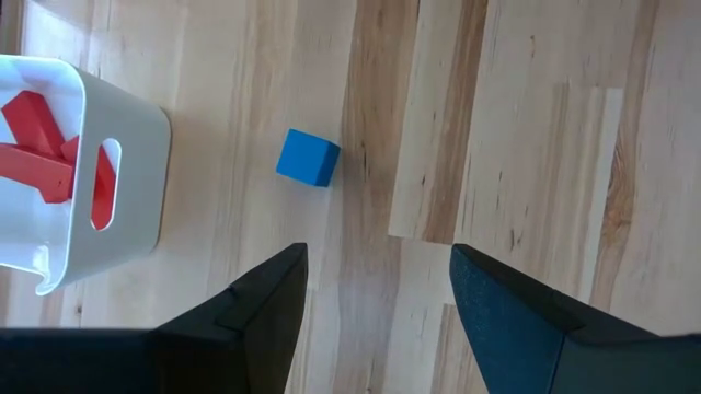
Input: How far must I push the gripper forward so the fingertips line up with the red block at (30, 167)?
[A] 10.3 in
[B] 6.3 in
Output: [B]
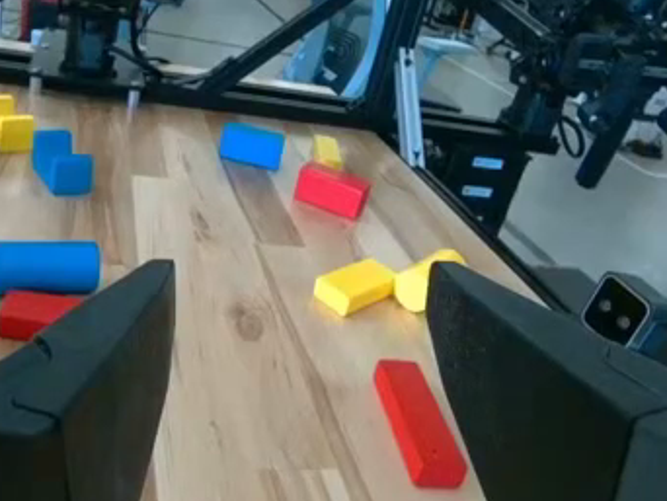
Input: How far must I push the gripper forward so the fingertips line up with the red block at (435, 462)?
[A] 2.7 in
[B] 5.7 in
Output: [B]
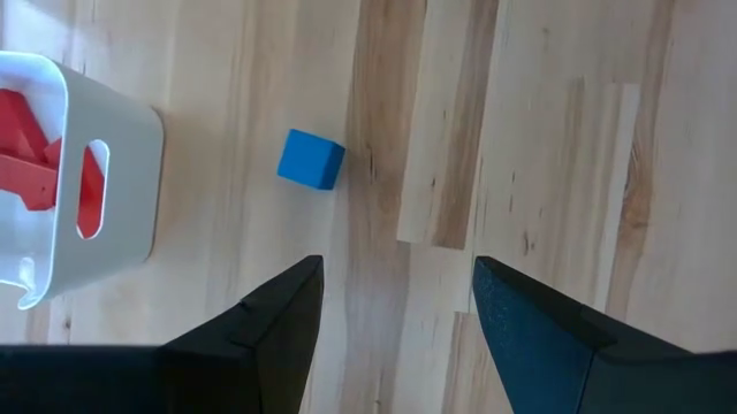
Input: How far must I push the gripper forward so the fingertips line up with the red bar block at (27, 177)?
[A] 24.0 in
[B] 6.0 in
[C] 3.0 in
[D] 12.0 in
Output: [B]
